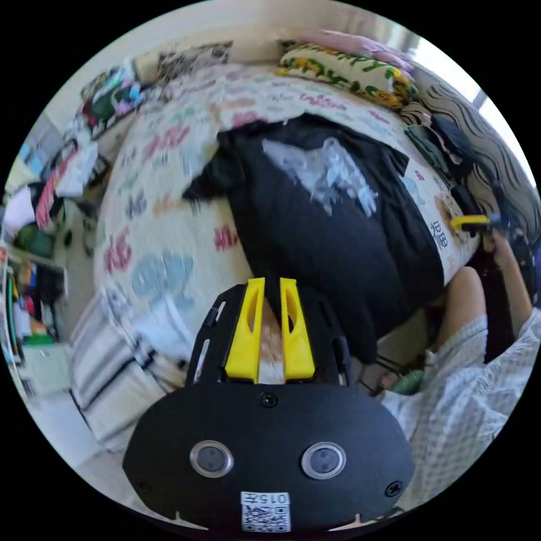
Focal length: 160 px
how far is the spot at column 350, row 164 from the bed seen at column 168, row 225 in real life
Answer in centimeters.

Roughly 56.8 cm.

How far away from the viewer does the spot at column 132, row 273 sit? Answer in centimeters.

Roughly 32.4 cm.

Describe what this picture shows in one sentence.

A fisheye view from above a black gripper with yellow jaws shows a black garment with a light-coloured print or material on it, spread out on a patterned bed in a cluttered bedroom, with a person in checked clothing at the right.

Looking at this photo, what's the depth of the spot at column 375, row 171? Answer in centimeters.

Roughly 39.6 cm.

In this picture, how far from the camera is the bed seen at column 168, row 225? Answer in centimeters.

Roughly 35.1 cm.

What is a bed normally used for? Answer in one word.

Sleeping

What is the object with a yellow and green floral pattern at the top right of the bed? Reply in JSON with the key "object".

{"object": "pillow"}

